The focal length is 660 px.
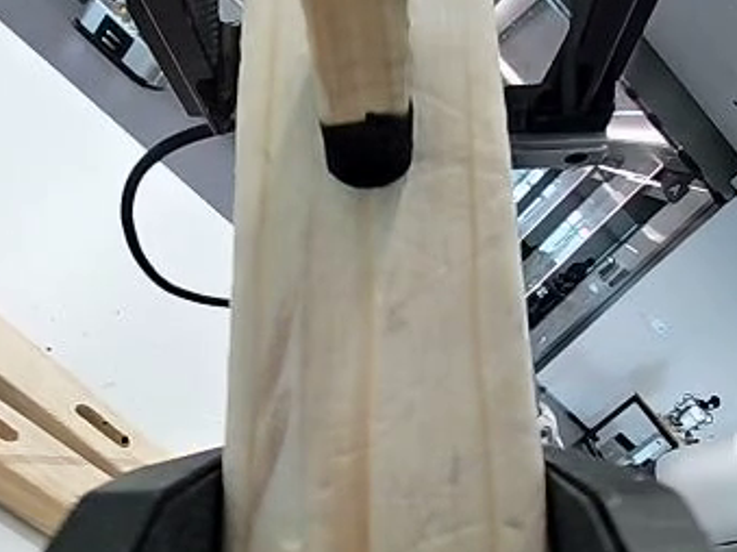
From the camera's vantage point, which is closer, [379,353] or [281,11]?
[379,353]

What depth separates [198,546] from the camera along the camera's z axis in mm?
71

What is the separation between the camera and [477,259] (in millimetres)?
89

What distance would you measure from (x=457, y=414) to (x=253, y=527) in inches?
1.11

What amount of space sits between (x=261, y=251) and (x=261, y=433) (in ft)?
0.084

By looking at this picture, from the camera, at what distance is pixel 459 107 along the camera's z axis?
0.330 feet

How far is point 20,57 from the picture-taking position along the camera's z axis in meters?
0.721

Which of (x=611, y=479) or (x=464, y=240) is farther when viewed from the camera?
(x=464, y=240)

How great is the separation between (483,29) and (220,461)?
0.245 feet

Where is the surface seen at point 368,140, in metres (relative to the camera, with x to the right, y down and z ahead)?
(0.000, -0.017, 0.089)

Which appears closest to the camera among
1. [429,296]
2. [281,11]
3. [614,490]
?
[614,490]

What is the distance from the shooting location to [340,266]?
0.291 feet

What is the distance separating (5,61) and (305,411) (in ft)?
2.357

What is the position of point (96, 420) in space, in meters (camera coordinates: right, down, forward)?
(-0.141, 0.074, 0.334)

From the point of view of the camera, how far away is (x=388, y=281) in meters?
0.088

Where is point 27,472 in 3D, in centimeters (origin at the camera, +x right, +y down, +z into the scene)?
(-14.6, 8.3, 27.1)

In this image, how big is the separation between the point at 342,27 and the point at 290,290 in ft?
0.100

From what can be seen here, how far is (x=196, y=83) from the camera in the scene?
155 mm

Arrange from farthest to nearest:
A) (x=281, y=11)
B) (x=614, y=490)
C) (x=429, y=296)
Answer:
(x=281, y=11) → (x=429, y=296) → (x=614, y=490)

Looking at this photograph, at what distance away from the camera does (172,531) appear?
0.066 meters

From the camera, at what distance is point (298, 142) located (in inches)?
3.86

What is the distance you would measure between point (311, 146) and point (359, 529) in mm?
53

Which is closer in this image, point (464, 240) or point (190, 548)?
point (190, 548)
